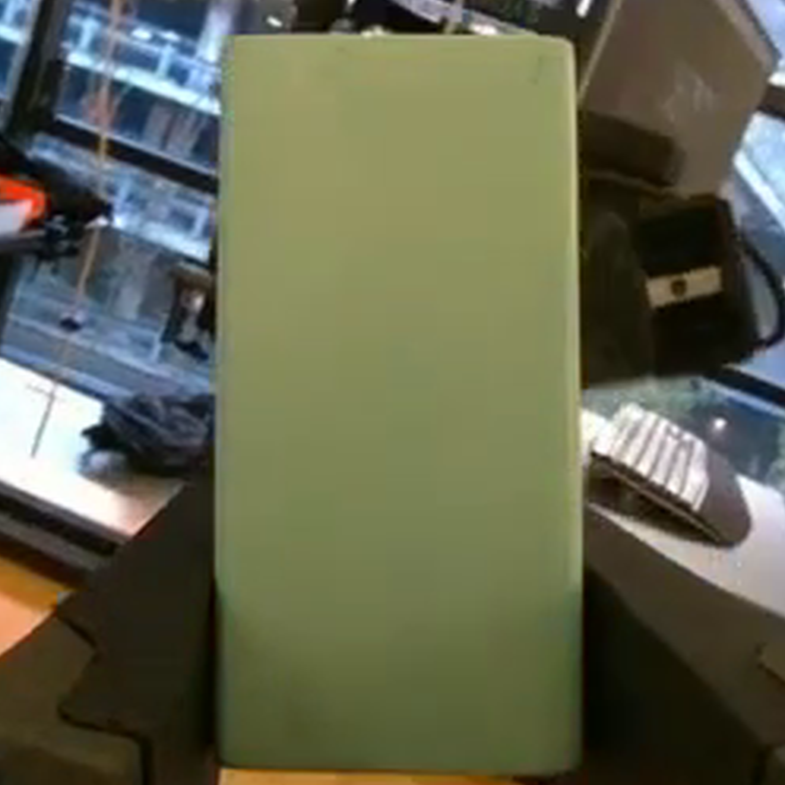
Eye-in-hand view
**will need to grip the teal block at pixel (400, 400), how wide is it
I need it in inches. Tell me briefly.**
Around 1.2 inches across.

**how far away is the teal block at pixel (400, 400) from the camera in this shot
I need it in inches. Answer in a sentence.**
That's 3.4 inches.

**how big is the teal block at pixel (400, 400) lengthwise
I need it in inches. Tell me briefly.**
2.5 inches.

